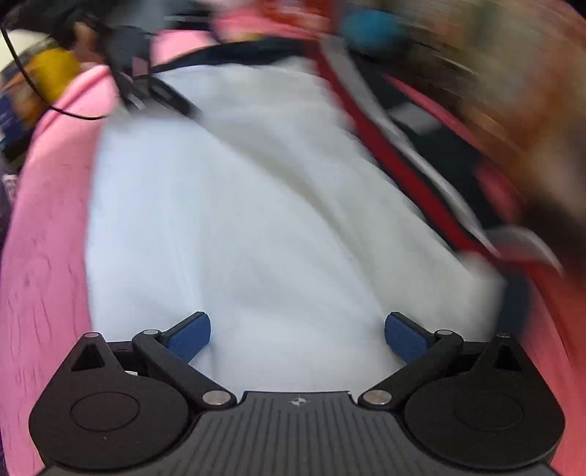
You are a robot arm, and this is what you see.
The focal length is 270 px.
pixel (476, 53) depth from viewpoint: 0.203 metres
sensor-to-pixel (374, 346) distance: 0.123 metres
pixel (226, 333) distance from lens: 0.125 metres
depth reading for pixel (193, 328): 0.104 metres
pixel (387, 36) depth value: 0.277 metres
